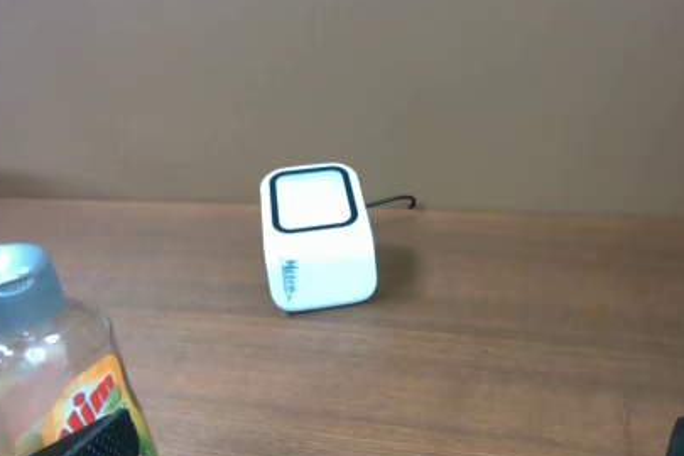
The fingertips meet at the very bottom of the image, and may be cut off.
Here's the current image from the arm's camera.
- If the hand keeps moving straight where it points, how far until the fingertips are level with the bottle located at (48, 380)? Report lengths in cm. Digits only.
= 9.8
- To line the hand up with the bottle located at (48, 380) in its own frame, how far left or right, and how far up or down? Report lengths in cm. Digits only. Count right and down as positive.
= -13.9, 6.7
